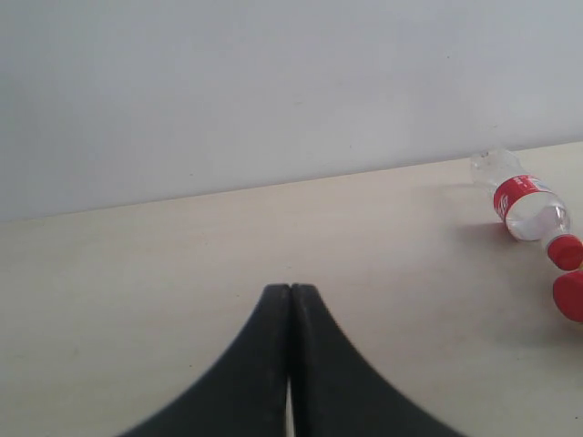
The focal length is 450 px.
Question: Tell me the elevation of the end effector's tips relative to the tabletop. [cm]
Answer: I'd estimate 20.9cm.

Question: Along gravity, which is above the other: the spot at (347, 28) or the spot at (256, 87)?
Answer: The spot at (347, 28) is higher.

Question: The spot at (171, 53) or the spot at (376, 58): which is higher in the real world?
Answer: It's the spot at (171, 53).

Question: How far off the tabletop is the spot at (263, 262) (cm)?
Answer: It's 0.0cm up.

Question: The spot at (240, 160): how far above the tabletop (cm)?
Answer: It's 4.4cm up.

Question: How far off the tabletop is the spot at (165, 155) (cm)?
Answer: It's 6.7cm up.

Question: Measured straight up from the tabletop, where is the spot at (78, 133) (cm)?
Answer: Its height is 11.7cm.

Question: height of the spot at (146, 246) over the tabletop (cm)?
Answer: Its height is 0.0cm.

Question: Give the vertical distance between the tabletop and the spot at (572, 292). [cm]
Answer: Its height is 3.7cm.

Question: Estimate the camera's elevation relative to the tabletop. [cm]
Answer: It's 29.0cm up.

